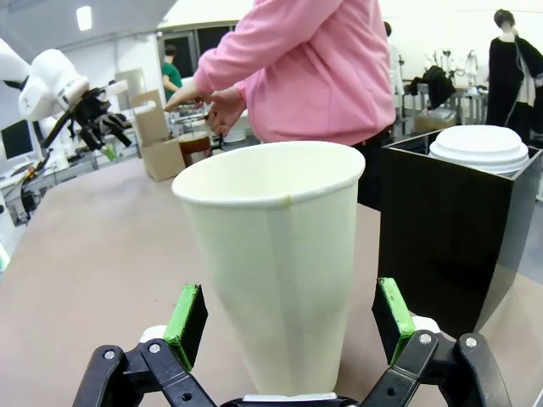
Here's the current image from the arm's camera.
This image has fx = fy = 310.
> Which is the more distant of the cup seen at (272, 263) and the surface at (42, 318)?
the surface at (42, 318)
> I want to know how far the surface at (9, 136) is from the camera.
233.2 centimeters
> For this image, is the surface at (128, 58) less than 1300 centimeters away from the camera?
yes
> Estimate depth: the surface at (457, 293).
20.1 centimeters
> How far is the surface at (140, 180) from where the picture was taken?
77.2 centimeters
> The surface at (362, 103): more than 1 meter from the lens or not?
no
